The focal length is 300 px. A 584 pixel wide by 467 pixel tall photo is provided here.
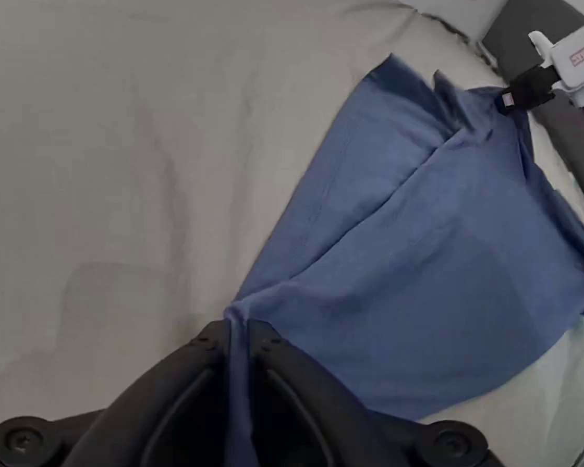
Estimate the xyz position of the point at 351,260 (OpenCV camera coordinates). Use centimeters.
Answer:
(3.5, 1.6, 17.1)

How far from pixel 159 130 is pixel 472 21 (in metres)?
1.63

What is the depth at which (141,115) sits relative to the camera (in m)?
0.17

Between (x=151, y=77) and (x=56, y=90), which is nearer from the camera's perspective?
(x=56, y=90)

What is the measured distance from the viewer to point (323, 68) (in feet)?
0.96

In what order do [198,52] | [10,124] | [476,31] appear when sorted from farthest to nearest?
[476,31] > [198,52] > [10,124]

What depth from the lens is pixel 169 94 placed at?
0.614 ft

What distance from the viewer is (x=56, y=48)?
0.537 ft

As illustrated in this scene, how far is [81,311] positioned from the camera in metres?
0.11

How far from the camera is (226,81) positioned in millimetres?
218

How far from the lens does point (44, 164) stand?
127 millimetres

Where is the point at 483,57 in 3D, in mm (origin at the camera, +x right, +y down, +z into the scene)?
(945, -769, 1053)

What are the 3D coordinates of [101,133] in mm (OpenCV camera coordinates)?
(-118, -61, 151)

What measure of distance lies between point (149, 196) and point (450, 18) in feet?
5.18

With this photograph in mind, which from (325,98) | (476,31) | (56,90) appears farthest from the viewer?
(476,31)

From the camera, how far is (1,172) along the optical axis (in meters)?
0.11

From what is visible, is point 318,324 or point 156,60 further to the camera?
point 156,60

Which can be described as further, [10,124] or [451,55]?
[451,55]

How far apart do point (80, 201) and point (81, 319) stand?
0.06 meters

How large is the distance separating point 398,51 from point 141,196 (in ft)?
1.67

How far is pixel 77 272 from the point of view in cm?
11.7

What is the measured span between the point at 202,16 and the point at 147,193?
9.87 inches

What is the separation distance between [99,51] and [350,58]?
29.8 centimetres
